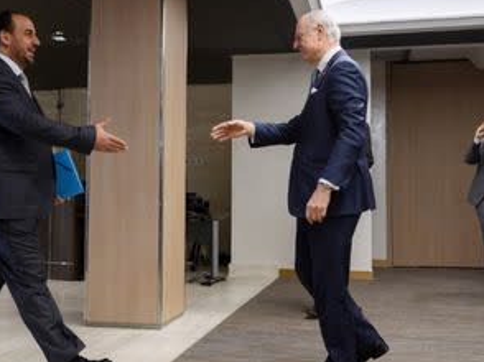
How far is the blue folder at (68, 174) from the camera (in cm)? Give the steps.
Opposite edges: (64, 148), (67, 200)
True size ≈ 23.5 cm
Size in the image = √((67 − 64)² + (200 − 148)²) = 52 px
Focal length ≈ 670 px
Depth = focal length × true size / size in the image = 670 × 23.5 / 52 = 302.8 cm
